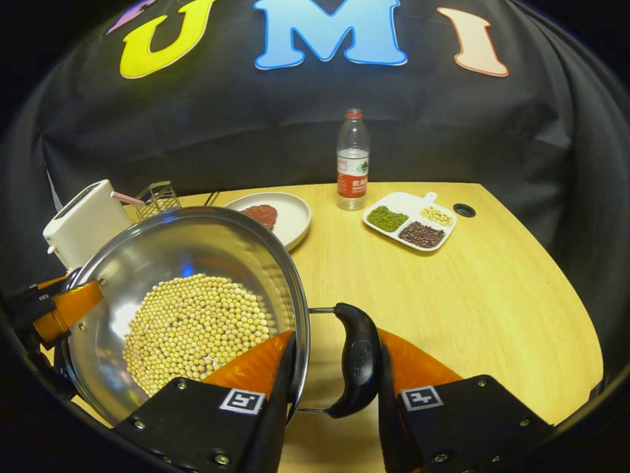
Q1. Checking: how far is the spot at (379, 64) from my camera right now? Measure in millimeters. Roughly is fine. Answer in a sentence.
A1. The scene depth at the spot at (379, 64) is 371 millimeters.

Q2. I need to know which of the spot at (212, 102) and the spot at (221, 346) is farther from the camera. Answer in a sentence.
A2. Depth comparison of the spot at (212, 102) and the spot at (221, 346): the farther is the spot at (212, 102).

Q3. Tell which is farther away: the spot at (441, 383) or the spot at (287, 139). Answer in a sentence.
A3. Seen from the camera, of the spot at (441, 383) and the spot at (287, 139) the further one is the spot at (287, 139).

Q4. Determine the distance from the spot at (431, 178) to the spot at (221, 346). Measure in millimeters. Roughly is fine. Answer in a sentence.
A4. The distance of the spot at (431, 178) from the spot at (221, 346) is about 619 millimeters.

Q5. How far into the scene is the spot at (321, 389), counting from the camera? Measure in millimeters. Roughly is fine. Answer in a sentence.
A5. Seen from the camera, the spot at (321, 389) lies at a depth of 205 millimeters.

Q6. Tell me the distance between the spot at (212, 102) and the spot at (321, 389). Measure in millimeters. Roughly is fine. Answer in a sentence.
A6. Taking depth into account, the spot at (212, 102) and the spot at (321, 389) are 659 millimeters apart.

